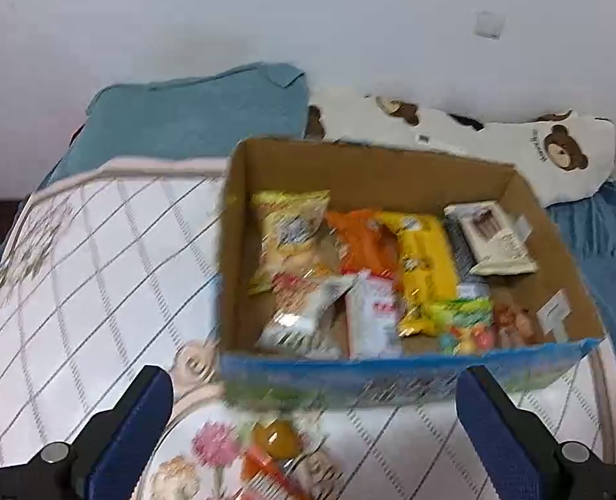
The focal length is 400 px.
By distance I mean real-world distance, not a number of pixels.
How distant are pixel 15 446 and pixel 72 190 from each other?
36.3cm

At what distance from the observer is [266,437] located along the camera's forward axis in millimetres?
316

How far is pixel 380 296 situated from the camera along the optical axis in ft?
1.29

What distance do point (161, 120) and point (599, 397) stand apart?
1213mm

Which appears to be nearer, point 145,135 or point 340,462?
point 340,462

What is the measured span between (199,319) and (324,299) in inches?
4.94

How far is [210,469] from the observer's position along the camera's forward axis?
30.0 centimetres

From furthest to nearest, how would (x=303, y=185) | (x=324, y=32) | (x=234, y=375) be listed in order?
(x=324, y=32) > (x=303, y=185) > (x=234, y=375)

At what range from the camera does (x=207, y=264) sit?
41.9 centimetres

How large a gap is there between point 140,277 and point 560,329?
17.52 inches

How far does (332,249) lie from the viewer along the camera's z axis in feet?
1.41

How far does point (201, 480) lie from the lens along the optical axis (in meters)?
0.29

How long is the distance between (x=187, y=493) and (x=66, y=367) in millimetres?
172

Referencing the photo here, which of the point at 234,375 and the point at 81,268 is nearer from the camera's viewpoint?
the point at 234,375

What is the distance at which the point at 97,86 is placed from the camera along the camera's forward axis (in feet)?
3.81

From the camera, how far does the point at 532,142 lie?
41.00 inches

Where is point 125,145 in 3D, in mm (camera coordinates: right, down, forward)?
(-537, -309, 1065)

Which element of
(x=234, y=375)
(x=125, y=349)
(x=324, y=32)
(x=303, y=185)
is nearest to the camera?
(x=234, y=375)

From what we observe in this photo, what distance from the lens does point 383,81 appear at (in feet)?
3.75

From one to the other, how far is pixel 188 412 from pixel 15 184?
177.5 cm

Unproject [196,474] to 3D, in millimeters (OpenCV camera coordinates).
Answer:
(-96, 192, 295)

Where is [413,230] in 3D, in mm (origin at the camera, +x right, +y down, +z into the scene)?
(118, -22, 436)

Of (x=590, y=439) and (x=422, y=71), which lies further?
(x=422, y=71)
